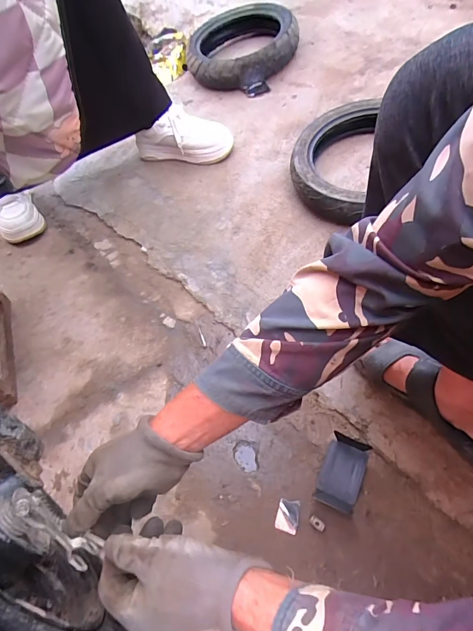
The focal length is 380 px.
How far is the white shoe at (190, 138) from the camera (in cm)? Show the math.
Opposite edges: (136, 134), (233, 141)
Actual size across the line of sight: about 25.7 cm
Size in the image = sqrt((233 - 136)^2 + (141 - 134)^2) = 97 px
Distance = focal length * actual size / size in the image = 380 * 25.7 / 97 = 100.7 cm
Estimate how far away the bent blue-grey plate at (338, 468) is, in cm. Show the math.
Opposite edges: (354, 439), (329, 506)
Actual size across the line of sight: about 11.0 cm
Size in the image = sqrt((354 - 329)^2 + (506 - 439)^2) = 72 px
Distance = focal length * actual size / size in the image = 380 * 11.0 / 72 = 58.1 cm
